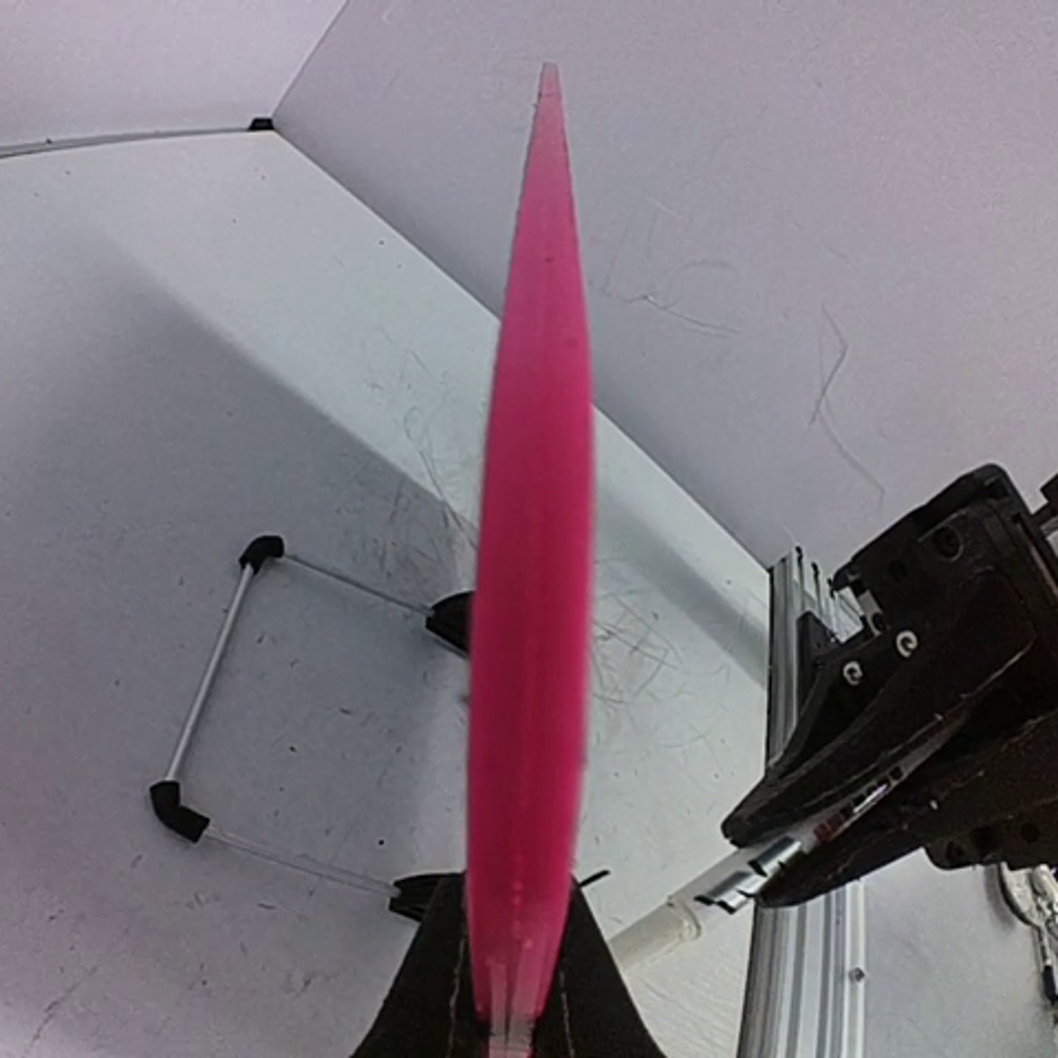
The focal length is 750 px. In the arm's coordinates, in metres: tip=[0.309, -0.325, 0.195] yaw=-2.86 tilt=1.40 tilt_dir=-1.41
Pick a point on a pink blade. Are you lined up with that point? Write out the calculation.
Pink blade: at (530, 638)
Going straight down, the gripper lands at: (175, 1043)
Error right in the picture ≈ -0.036 m (measured parallel to the ground, though from here the point appears right of the landing spot)
Error up in the picture ≈ -0.009 m (measured parallel to the ground, though from here the point appears above the landing spot)
Picture right, in the arm's axes = (cos(yaw), sin(yaw)) = (cos(-2.86), sin(-2.86)) = (-0.961, -0.278)
Picture up, in the arm's axes = (-sin(yaw), cos(yaw)) = (0.278, -0.961)
Move = error right × picture right + error up × picture up = -0.036 × (-0.961, -0.278) + (-0.009) × (0.278, -0.961) = (0.032, 0.019) m
New position = tip + move = (0.309, -0.325) + (0.032, 0.019) = (0.341, -0.306) m
Length of the move = √(0.032² + 0.019²) = 0.037 m
Lined up (within 0.02 m)? 0.037 ≥ 0.02, so no
